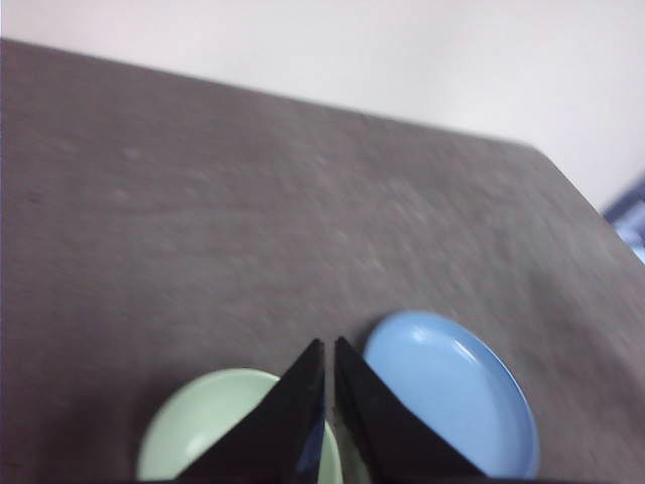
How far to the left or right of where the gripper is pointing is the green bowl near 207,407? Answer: 9.3 centimetres to the left
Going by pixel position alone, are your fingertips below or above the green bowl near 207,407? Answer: above
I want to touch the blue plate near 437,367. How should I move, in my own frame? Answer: 11.7 centimetres to the right / 23.3 centimetres down / 31.8 centimetres forward
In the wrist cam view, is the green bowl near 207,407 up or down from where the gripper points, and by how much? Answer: 16.6 centimetres down
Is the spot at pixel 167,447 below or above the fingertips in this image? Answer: below
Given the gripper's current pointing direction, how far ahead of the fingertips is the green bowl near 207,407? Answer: ~17.4 centimetres
